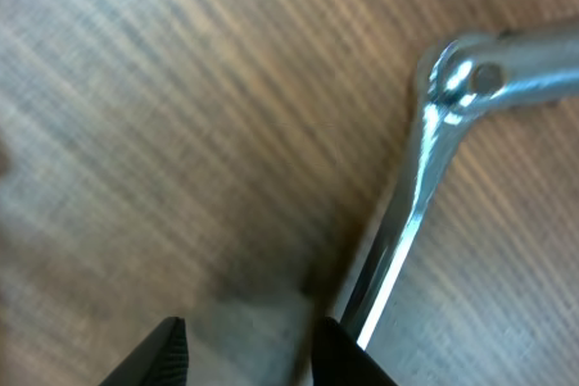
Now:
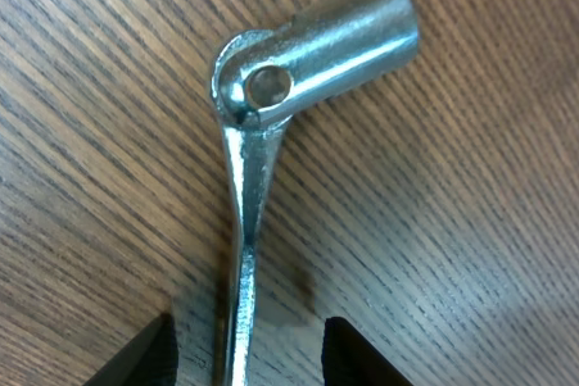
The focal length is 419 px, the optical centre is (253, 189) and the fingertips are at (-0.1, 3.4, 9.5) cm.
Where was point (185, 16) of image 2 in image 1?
[400, 25]
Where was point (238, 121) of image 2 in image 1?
[447, 104]
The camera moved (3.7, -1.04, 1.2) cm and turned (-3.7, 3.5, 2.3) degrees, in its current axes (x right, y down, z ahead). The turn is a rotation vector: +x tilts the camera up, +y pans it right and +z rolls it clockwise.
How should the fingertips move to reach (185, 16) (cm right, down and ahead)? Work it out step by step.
Same point in image 1: (400, 25)
Lens distortion: small
With the camera's turn undone = (400, 25) rotated by (3.7, -3.5, -2.3) degrees = (368, -9)
Disparity in x = 368 − 185 = 183 px
Pixels from centre = 368 − 253 = 115 px
Depth = (focal length × move right − pixels from centre × move ahead) ÷ disparity = (419 × 3.7 − 115 × 1.2) ÷ 183 = (1550.3 − 138) ÷ 183 = 1412.3 ÷ 183 = 7.7 cm
Right of the camera = (x − centre x) × depth ÷ focal length = (185 − 253) × 7.7 ÷ 419 = -1.2 cm
Down from the camera = (y − centre y) × depth ÷ focal length = (16 − 189) × 7.7 ÷ 419 = -3.2 cm
Offset = (right, down, depth) − fingertips = (-1.2, -3.2, 7.7) − (-0.1, 3.4, 9.5) = (-1.1, -6.6, -1.8) cm
Is that point where the fingertips would close? no
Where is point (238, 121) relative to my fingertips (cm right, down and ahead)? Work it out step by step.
Same point in image 1: (447, 104)
Lens distortion: small
With the camera's turn undone = (447, 104) rotated by (3.7, -3.5, -2.3) degrees = (415, 71)
Disparity in x = 415 − 238 = 177 px
Pixels from centre = 415 − 253 = 162 px
Depth = (focal length × move right − pixels from centre × move ahead) ÷ disparity = (419 × 3.7 − 162 × 1.2) ÷ 177 = (1550.3 − 194.4) ÷ 177 = 1355.9 ÷ 177 = 7.7 cm
Right of the camera = (x − centre x) × depth ÷ focal length = (238 − 253) × 7.7 ÷ 419 = -0.3 cm
Down from the camera = (y − centre y) × depth ÷ focal length = (121 − 189) × 7.7 ÷ 419 = -1.2 cm
Offset = (right, down, depth) − fingertips = (-0.3, -1.2, 7.7) − (-0.1, 3.4, 9.5) = (-0.2, -4.6, -1.8) cm
Is that point where the fingertips would close? no
